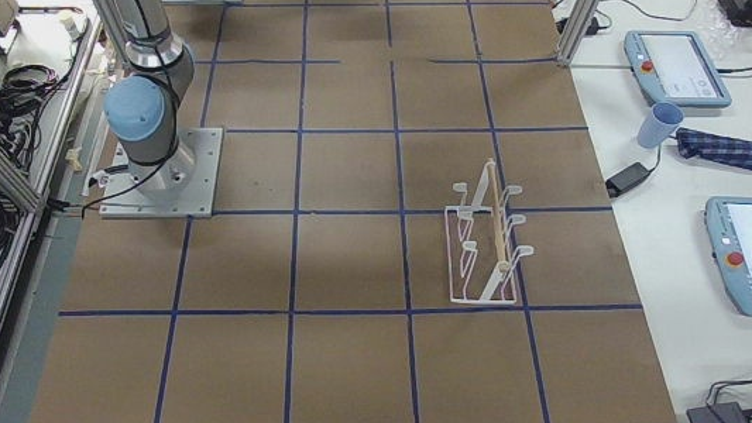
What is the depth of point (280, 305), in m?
1.072
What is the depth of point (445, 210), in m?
1.181
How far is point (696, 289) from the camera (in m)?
1.164
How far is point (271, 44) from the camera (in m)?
1.456
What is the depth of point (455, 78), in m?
1.393
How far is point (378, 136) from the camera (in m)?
1.297
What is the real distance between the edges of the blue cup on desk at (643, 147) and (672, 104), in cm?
12.8
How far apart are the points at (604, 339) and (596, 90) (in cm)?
77.9
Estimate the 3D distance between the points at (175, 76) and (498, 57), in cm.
86.2
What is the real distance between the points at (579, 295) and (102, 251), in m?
1.018
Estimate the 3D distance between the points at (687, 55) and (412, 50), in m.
0.804
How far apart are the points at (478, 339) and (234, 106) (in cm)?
82.9
